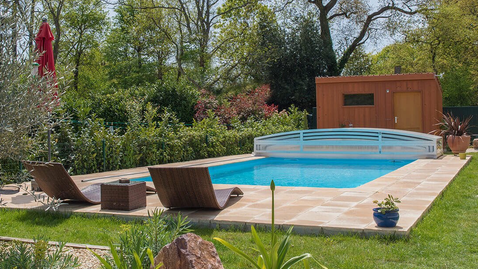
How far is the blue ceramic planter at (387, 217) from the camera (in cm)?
470.7
